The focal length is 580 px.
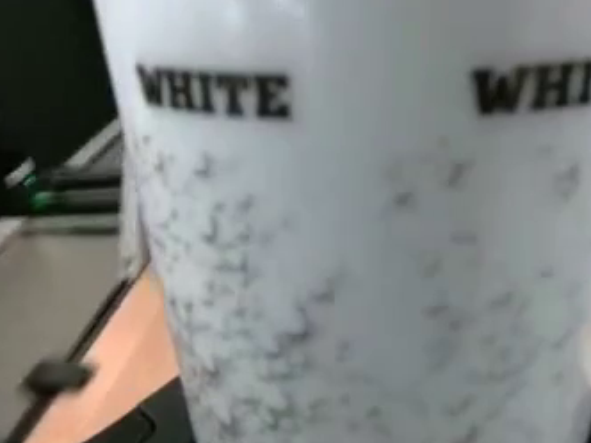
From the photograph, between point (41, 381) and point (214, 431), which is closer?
point (214, 431)

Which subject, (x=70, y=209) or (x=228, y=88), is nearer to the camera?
(x=228, y=88)

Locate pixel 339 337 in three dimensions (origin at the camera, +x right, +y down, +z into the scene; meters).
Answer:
(0.004, 0.010, 0.050)

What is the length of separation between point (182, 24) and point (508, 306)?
3.5 centimetres

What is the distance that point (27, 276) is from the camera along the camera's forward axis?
220.7cm

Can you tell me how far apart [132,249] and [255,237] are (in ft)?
1.764

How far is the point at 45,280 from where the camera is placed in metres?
2.163

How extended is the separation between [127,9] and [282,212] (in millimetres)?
20

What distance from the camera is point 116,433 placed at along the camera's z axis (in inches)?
2.60

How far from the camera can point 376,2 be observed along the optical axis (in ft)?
0.123

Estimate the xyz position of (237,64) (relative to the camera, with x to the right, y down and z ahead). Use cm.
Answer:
(-0.4, -1.1, 4.3)

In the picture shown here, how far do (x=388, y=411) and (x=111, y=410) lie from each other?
0.430 m

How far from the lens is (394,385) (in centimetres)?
5.1

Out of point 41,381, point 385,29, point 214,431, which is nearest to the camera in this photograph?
point 385,29

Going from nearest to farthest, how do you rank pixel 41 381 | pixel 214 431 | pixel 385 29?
pixel 385 29 → pixel 214 431 → pixel 41 381

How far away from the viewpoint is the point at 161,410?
72mm

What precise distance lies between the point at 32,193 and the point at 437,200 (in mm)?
750

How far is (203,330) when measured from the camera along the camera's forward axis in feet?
0.186

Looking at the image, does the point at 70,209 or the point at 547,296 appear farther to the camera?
the point at 70,209

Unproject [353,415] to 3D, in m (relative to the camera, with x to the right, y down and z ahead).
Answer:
(0.005, 0.018, 0.052)

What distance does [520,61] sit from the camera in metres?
0.039

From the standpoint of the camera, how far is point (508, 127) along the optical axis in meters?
0.041

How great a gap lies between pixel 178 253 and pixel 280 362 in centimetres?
1.4
